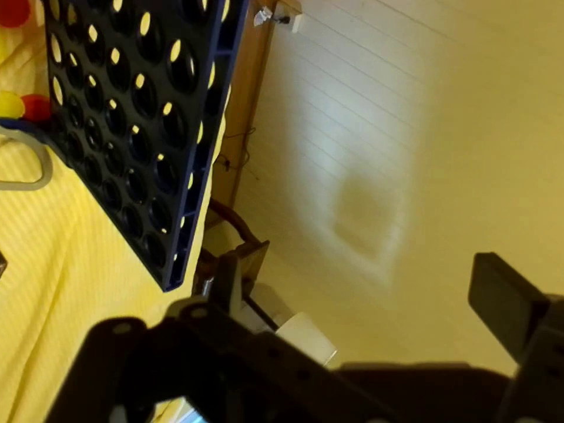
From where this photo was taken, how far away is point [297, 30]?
Point [297, 30] sits about 174.4 centimetres away.
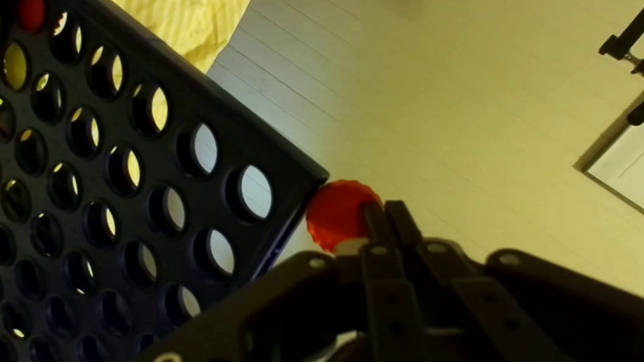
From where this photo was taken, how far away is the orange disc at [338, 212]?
The orange disc at [338, 212] sits about 16.9 centimetres away.
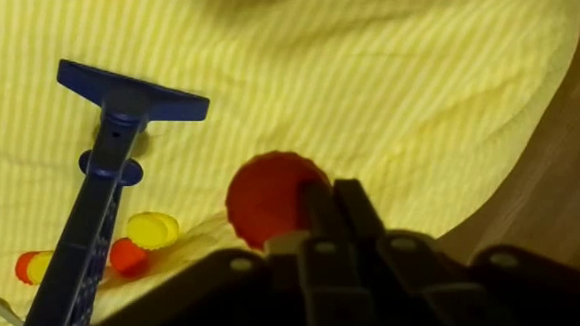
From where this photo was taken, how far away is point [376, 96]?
Point [376, 96] sits about 37.8 centimetres away.
